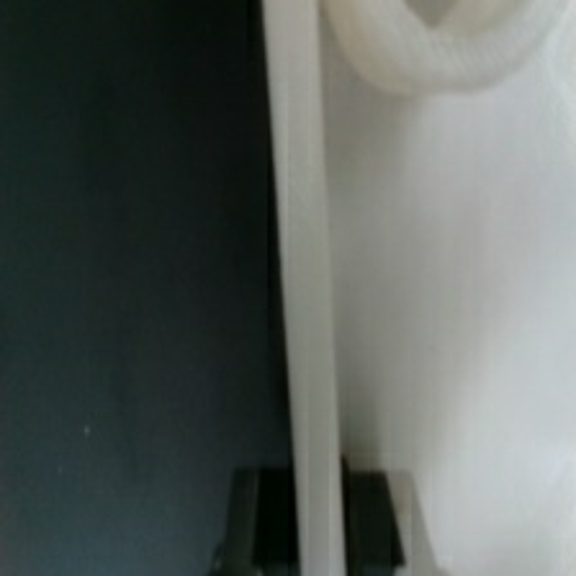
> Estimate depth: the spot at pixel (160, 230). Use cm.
~8.5 cm
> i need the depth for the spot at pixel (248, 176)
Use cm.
~8.0 cm
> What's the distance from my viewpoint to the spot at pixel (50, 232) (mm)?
~77 mm
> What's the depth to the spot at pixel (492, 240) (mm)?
~73 mm
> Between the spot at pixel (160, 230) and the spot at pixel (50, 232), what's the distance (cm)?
~2.0 cm
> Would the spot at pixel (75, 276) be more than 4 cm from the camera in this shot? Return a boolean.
true
